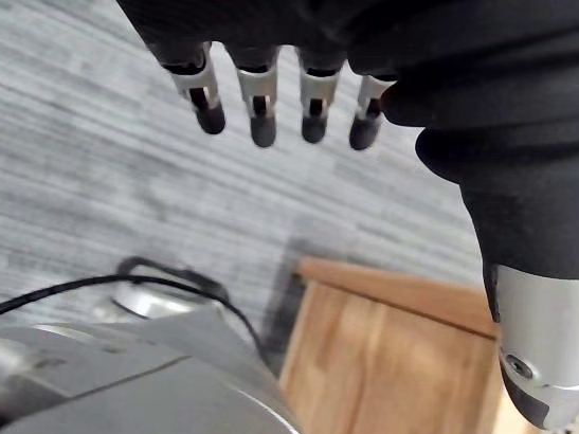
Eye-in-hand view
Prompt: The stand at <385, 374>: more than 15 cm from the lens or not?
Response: Yes

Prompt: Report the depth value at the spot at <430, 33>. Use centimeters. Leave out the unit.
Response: 4.9

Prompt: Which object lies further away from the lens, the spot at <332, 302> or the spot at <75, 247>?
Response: spot at <75, 247>

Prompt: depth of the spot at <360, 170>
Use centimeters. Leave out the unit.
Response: 68.7

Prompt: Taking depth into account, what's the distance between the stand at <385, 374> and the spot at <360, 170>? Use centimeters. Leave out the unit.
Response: 46.8

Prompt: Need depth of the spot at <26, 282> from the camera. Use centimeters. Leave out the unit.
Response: 46.0

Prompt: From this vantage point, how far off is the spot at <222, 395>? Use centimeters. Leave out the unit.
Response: 15.0

